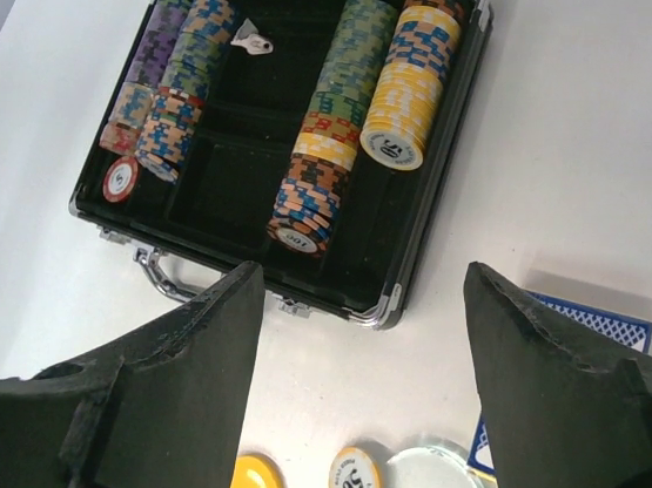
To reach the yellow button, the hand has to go left.
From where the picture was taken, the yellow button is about 30.9 centimetres away.
